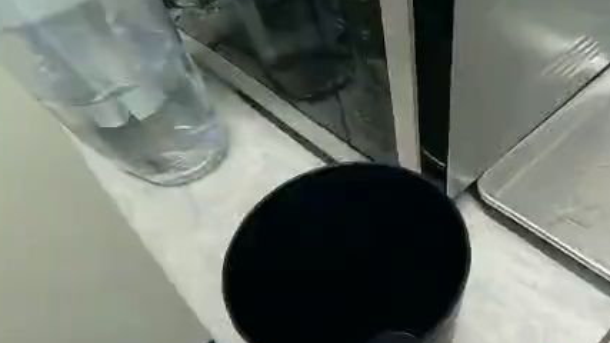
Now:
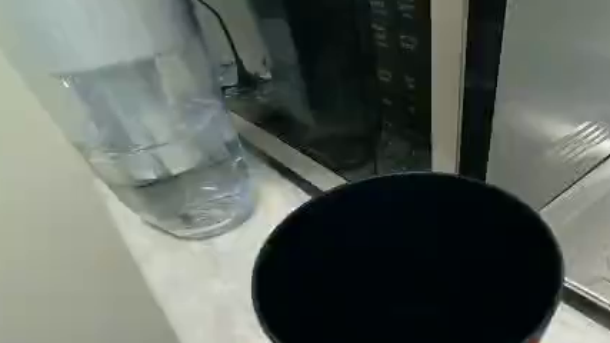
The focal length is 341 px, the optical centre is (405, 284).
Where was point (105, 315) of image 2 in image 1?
[100, 253]
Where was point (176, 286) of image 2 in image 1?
[164, 235]
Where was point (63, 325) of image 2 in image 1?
[62, 265]
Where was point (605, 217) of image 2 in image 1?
[580, 150]
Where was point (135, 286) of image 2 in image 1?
[123, 224]
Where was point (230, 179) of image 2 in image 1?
[198, 120]
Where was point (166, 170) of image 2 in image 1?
[130, 116]
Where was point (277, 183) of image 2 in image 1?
[249, 117]
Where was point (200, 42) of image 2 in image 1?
out of view
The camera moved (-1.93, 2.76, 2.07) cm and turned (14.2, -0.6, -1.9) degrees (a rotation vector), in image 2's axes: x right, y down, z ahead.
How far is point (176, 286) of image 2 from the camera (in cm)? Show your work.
Same point in image 1: (164, 235)
Lens distortion: small
Corrected for the turn = (164, 235) rotated by (-14.2, 0.6, 1.9) degrees = (171, 312)
Disparity in y = 312 − 286 = 26 px
Pixels from centre = 312 − 284 = 28 px
Depth = (focal length × move down − pixels from centre × move ahead) ÷ disparity = (341 × 2.76 − 28 × 2.07) ÷ 26 = (941.16 − 57.96) ÷ 26 = 883.2 ÷ 26 = 34.0 cm
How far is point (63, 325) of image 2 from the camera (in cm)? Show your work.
Same point in image 1: (62, 265)
Lens distortion: too large to triangulate
Depth ≈ 66.9 cm
